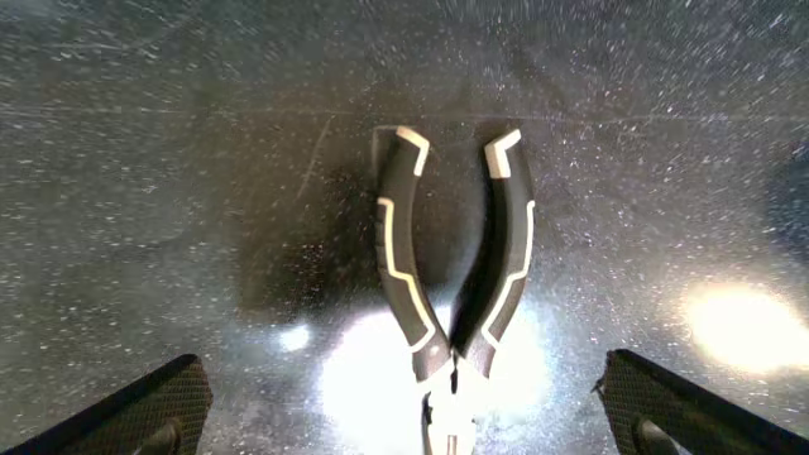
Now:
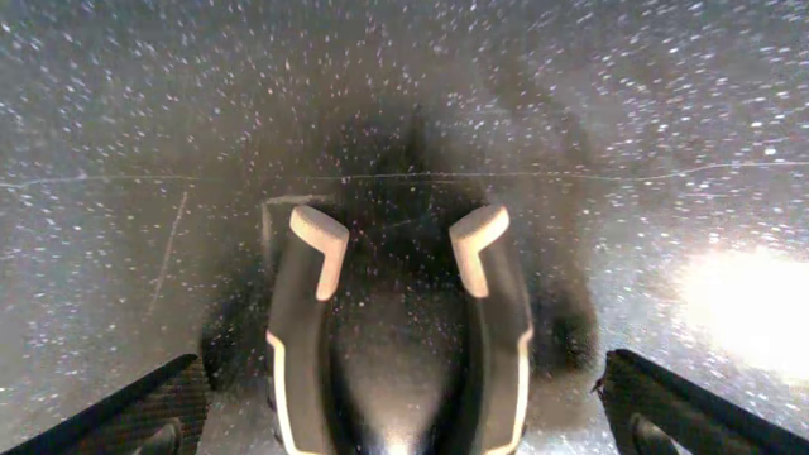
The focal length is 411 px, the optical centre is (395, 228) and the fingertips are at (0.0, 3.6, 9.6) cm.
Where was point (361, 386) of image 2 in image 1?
[427, 248]
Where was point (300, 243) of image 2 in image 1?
[402, 145]
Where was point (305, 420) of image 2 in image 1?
[402, 251]
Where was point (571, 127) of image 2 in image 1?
[555, 90]
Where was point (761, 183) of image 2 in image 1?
[666, 129]
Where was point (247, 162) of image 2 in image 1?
[366, 104]
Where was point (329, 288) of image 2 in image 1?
[420, 170]
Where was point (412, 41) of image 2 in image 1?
[465, 37]
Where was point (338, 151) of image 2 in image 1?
[419, 99]
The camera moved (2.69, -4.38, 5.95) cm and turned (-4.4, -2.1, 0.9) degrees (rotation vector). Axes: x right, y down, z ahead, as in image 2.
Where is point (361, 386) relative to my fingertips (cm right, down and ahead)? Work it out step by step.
In image 1: (427, 248)
Lens distortion: small
Without the rotation = (427, 248) rotated by (4.4, 2.1, -0.9) degrees = (442, 216)
Disparity in y = 216 - 386 = -170 px
Pixels from centre = 216 - 228 = -12 px
Depth = (focal length * move down - pixels from centre * move ahead) / disparity = (411 * (-4.38) - (-12) * 5.95) / (-170) = (-1800.18 - (-71.4)) / (-170) = -1728.78 / (-170) = 10.2 cm
Right of the camera = (x - centre x) * depth / focal length = (361 - 395) * 10.2 / 411 = -0.8 cm
Down from the camera = (y - centre y) * depth / focal length = (386 - 228) * 10.2 / 411 = 3.9 cm
Offset = (right, down, depth) - fingertips = (-0.8, 3.9, 10.2) - (0.0, 3.6, 9.6) = (-0.8, 0.3, 0.6) cm
Is that point where the fingertips would close? yes
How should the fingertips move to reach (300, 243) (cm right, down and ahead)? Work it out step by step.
In image 1: (402, 145)
Lens distortion: small
Without the rotation = (402, 145) rotated by (4.4, 2.1, -0.9) degrees = (416, 111)
Disparity in y = 111 - 243 = -132 px
Pixels from centre = 111 - 228 = -117 px
Depth = (focal length * move down - pixels from centre * move ahead) / disparity = (411 * (-4.38) - (-117) * 5.95) / (-132) = (-1800.18 - (-696.15)) / (-132) = -1104.03 / (-132) = 8.4 cm
Right of the camera = (x - centre x) * depth / focal length = (300 - 395) * 8.4 / 411 = -1.9 cm
Down from the camera = (y - centre y) * depth / focal length = (243 - 228) * 8.4 / 411 = 0.3 cm
Offset = (right, down, depth) - fingertips = (-1.9, 0.3, 8.4) - (0.0, 3.6, 9.6) = (-1.9, -3.3, -1.2) cm
Is that point where the fingertips would close? no
